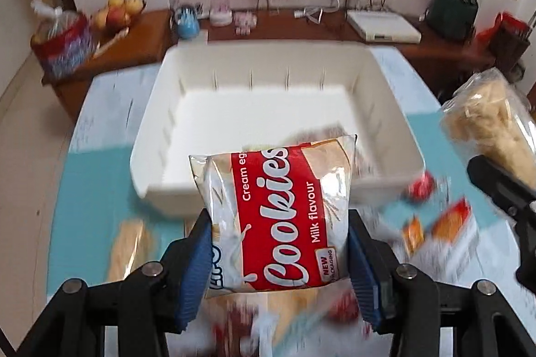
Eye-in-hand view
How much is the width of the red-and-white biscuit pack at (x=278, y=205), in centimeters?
Maybe 5.1 centimeters.
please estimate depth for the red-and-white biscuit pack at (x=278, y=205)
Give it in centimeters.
It's 10.3 centimeters away.
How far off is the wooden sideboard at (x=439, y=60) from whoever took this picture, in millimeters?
Depth: 1205 millimeters.
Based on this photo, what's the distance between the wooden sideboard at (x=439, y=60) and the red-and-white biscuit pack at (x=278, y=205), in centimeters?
approx 144.5 centimeters
